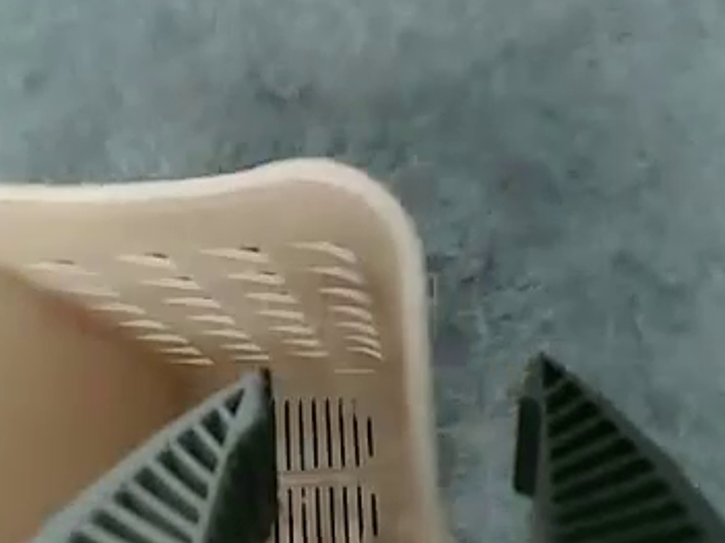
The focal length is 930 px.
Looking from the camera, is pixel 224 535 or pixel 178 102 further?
pixel 178 102

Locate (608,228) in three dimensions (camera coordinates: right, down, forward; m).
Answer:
(0.079, -0.014, 0.299)

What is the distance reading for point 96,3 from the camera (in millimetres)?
346

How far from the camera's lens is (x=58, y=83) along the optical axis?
0.337m

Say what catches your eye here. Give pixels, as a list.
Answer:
- basket [224,199]

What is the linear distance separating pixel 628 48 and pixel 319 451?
0.171 metres

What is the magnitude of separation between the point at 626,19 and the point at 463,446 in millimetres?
158

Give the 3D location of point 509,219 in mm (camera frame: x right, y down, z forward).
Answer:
(48, -17, 303)

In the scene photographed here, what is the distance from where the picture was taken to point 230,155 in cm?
32.1

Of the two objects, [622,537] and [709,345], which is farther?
[709,345]

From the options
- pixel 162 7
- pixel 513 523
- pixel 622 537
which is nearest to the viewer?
pixel 622 537

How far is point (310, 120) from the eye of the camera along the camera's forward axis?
0.322 meters

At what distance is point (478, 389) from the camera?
0.286 metres

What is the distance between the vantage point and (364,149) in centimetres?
31.6

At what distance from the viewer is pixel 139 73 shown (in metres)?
0.335

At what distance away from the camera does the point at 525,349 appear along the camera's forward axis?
28.9 centimetres

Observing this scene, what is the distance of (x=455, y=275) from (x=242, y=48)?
4.51 inches

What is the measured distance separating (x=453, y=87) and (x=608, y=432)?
222mm
